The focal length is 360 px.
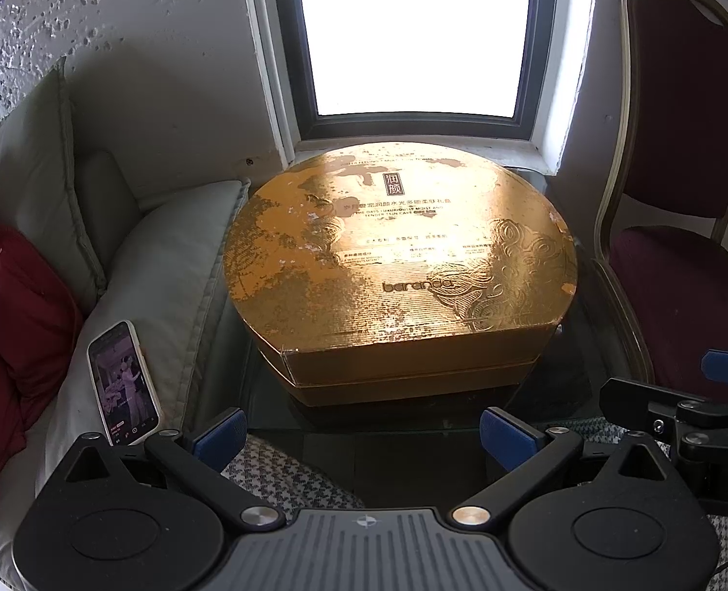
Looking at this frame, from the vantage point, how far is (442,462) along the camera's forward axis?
1.044 feet

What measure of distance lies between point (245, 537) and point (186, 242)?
0.506 metres

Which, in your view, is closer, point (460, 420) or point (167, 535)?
point (167, 535)

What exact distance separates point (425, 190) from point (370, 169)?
0.079m

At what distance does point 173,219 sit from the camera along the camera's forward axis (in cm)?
52.0

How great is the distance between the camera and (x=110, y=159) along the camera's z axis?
55.2cm

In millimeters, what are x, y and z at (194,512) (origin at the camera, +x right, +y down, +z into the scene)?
(-32, 40, 54)

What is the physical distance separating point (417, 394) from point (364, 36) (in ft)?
2.010

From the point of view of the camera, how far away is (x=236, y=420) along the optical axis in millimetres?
122

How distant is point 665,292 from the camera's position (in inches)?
15.93

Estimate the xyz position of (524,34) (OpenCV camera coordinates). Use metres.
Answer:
(0.297, -0.501, 0.501)

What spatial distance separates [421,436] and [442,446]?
24mm

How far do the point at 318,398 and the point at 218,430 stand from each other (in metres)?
0.224

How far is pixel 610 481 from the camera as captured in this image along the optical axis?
0.189 ft

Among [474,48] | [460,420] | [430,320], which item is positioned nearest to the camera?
[430,320]

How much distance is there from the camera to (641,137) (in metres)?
0.418

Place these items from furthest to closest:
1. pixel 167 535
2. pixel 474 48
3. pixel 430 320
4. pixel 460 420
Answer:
pixel 474 48 → pixel 460 420 → pixel 430 320 → pixel 167 535

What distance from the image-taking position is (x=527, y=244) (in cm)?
32.9

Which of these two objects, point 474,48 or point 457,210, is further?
point 474,48

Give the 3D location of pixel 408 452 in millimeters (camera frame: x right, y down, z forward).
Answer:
(43, 152, 325)

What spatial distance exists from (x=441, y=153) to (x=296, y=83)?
0.344m

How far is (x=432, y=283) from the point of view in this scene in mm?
304

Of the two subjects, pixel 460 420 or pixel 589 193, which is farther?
pixel 589 193
